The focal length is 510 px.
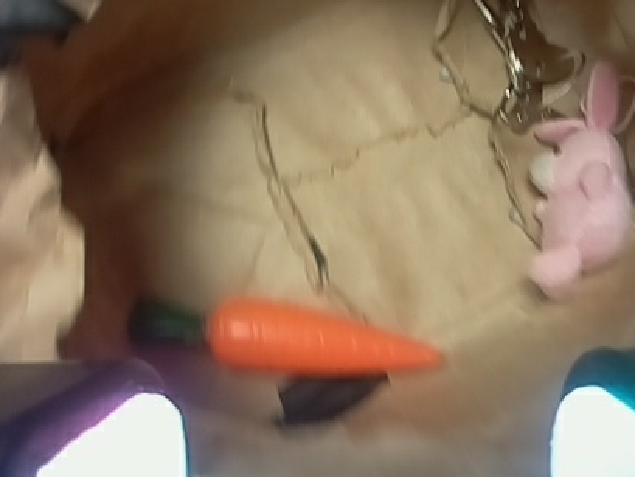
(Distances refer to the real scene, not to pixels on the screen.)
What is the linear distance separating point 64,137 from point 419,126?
0.584 feet

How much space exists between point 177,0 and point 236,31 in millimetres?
39

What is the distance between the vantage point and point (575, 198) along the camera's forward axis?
22.1 cm

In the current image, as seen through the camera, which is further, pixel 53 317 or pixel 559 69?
pixel 559 69

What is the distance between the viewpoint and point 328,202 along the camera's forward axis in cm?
25.7

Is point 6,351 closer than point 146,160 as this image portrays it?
Yes

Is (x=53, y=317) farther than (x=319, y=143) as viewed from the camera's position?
No

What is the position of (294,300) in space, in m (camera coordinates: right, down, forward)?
(-0.011, 0.030, 0.248)

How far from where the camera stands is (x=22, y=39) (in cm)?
15.5

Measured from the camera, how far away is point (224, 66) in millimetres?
269

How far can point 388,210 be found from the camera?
0.254 metres

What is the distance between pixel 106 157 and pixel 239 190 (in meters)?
0.073

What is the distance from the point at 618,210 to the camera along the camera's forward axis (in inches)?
8.36

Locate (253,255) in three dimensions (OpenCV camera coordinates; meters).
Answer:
(-0.031, 0.008, 0.254)

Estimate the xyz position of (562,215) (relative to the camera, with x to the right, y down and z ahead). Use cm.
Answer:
(11.1, -1.0, 22.4)

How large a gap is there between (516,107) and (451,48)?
0.153 ft

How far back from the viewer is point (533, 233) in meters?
0.246

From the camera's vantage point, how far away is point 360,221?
0.254 m

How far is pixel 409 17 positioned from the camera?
266 mm

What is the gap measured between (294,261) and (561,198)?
129 millimetres

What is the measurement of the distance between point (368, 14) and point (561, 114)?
4.50 inches
